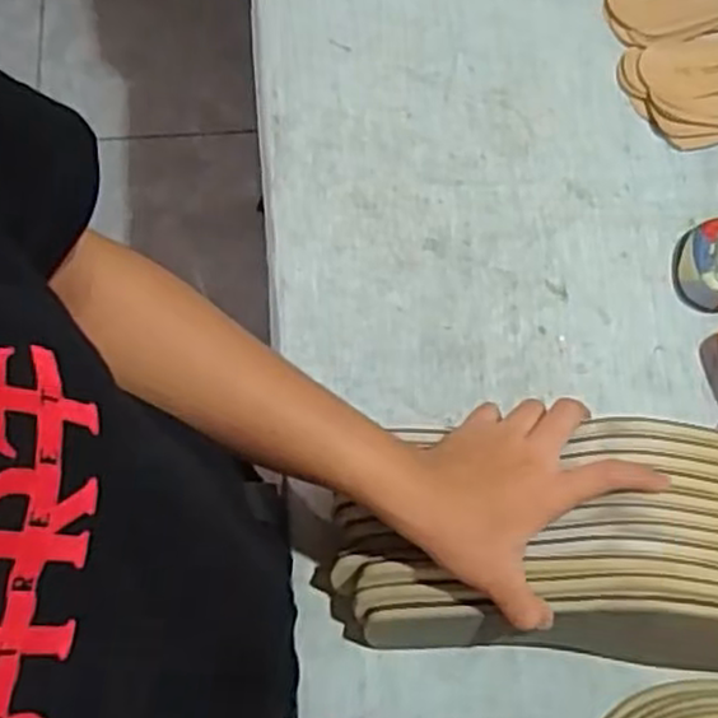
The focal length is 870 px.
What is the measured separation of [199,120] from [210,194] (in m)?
0.125

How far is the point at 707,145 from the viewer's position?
2.076 feet

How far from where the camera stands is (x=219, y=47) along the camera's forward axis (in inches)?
57.78

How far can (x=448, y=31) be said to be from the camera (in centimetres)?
64.5

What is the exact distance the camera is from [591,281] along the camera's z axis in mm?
604

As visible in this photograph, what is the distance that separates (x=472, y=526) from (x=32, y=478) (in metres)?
0.279

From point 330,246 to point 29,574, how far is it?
41.3cm

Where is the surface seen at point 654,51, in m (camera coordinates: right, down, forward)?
(0.229, -0.238, 0.644)

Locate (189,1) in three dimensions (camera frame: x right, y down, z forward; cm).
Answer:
(-29.9, -62.9, 148.8)

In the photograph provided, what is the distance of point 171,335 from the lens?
1.347 ft

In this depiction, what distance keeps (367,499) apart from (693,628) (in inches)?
8.31

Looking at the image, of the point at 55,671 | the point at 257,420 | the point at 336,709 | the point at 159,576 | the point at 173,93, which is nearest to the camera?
the point at 55,671

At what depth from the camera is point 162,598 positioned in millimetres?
273

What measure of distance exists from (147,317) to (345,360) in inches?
7.89

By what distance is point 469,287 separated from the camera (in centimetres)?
60.1

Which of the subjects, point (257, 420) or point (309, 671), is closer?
point (257, 420)

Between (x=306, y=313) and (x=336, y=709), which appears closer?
(x=336, y=709)

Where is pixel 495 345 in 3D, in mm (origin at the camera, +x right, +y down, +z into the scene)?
(94, -10, 593)

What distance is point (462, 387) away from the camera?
585mm

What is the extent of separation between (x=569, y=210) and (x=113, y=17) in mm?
1157

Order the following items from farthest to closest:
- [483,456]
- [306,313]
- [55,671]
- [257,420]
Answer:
[306,313]
[483,456]
[257,420]
[55,671]

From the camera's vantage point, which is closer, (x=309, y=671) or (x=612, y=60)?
(x=309, y=671)

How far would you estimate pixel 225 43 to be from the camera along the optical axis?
146.8cm
